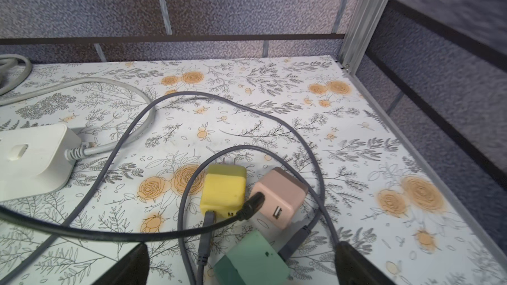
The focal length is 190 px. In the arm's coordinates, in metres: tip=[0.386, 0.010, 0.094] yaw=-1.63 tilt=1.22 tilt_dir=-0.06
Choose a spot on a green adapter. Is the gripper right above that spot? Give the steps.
Green adapter: at (251, 271)
Going straight down, the gripper lands at: (240, 277)
Error right in the image ~ 0.008 m
Error up in the image ~ 0.003 m
Image right, in the arm's axes = (cos(yaw), sin(yaw)) = (cos(-1.63), sin(-1.63)) = (-0.059, -0.998)
Image up, in the arm's axes = (-sin(yaw), cos(yaw)) = (0.998, -0.059)
Move = error right * image right + error up * image up = 0.008 * (-0.059, -0.998) + 0.003 * (0.998, -0.059) = (0.003, -0.008) m
Target = tip + move = (0.386, 0.010) + (0.003, -0.008) = (0.389, 0.002) m
Length of the move = sqrt(0.003**2 + (-0.008)**2) = 0.009 m
Lined up (within 0.02 m)? 0.009 < 0.02, so yes
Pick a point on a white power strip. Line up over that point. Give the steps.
White power strip: at (19, 164)
Going straight down, the gripper lands at: (240, 277)
Error right in the image ~ -0.218 m
Error up in the image ~ 0.083 m
Image right, in the arm's axes = (cos(yaw), sin(yaw)) = (cos(-1.63), sin(-1.63)) = (-0.059, -0.998)
Image up, in the arm's axes = (-sin(yaw), cos(yaw)) = (0.998, -0.059)
Move = error right * image right + error up * image up = -0.218 * (-0.059, -0.998) + 0.083 * (0.998, -0.059) = (0.096, 0.213) m
Target = tip + move = (0.386, 0.010) + (0.096, 0.213) = (0.482, 0.223) m
Length of the move = sqrt(0.096**2 + 0.213**2) = 0.234 m
Lined up to begin with (within 0.02 m)? 0.234 >= 0.02, so no
